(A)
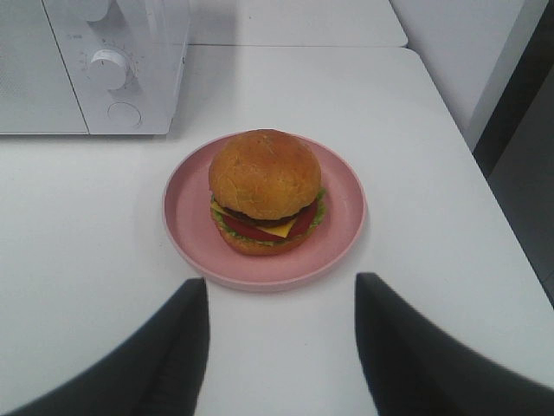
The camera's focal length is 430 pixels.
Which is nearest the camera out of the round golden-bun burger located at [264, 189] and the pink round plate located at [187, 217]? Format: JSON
{"estimate": "round golden-bun burger"}
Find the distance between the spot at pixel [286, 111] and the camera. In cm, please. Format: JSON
{"estimate_cm": 58.4}
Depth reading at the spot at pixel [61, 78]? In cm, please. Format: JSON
{"estimate_cm": 45.6}
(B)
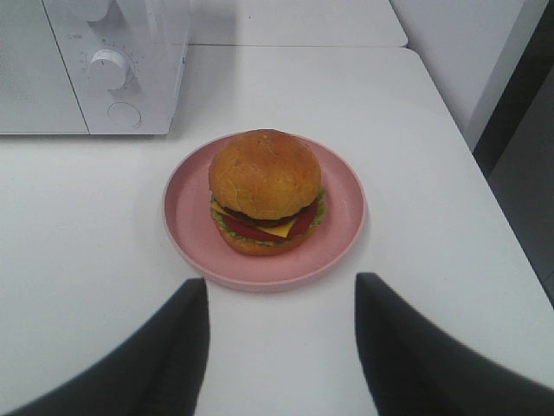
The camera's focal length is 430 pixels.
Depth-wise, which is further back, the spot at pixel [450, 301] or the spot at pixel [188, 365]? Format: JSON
{"estimate": "spot at pixel [450, 301]"}
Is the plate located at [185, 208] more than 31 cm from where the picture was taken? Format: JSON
{"estimate": true}
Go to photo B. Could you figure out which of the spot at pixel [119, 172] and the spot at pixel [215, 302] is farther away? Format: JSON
{"estimate": "spot at pixel [119, 172]"}
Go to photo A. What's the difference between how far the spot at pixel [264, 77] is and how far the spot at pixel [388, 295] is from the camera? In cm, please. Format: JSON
{"estimate_cm": 53.7}
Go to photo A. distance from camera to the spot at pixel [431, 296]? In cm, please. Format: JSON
{"estimate_cm": 40.0}
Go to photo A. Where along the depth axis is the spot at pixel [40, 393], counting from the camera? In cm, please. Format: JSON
{"estimate_cm": 33.2}
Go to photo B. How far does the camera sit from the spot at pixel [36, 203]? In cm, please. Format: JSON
{"estimate_cm": 45.9}
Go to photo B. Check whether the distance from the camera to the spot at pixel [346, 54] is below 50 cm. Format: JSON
{"estimate": false}
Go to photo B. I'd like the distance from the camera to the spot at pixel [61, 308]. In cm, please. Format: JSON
{"estimate_cm": 37.9}
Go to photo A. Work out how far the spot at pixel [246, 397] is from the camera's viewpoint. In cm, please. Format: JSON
{"estimate_cm": 33.5}
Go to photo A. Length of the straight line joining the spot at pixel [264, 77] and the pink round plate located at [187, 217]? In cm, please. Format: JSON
{"estimate_cm": 28.7}
